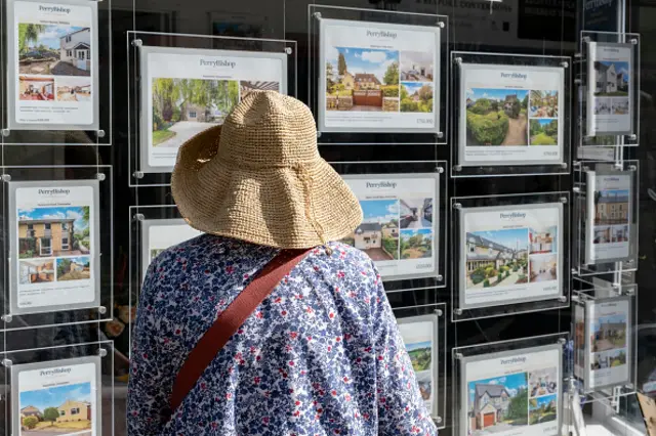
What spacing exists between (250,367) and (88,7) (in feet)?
7.52

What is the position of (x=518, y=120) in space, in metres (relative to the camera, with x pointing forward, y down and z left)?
(5.16, -0.57, -1.11)

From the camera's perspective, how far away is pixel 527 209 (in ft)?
17.1

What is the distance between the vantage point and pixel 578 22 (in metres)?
5.29

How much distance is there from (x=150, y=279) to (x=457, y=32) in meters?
2.99

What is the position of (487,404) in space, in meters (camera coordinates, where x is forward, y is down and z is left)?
(5.26, 1.11, -0.94)

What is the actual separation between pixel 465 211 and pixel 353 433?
277 centimetres

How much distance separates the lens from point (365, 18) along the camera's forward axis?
463 centimetres

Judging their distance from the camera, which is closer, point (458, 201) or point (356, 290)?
point (356, 290)

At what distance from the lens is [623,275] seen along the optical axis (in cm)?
558

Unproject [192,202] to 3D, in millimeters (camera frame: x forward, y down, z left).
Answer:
(2592, -46, 396)

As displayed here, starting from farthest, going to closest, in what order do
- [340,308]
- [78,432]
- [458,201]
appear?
[458,201] → [78,432] → [340,308]

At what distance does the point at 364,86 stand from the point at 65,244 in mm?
1713

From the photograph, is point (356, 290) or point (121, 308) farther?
point (121, 308)

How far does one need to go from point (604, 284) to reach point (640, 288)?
272mm

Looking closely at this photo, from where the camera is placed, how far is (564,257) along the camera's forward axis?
539 centimetres

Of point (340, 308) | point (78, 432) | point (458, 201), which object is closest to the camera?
point (340, 308)

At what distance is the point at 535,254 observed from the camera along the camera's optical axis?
17.4 feet

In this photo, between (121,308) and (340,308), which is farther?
(121,308)

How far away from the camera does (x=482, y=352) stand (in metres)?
5.20

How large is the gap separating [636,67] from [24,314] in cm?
385

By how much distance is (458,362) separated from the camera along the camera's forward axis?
16.8ft

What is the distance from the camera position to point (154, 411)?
259cm
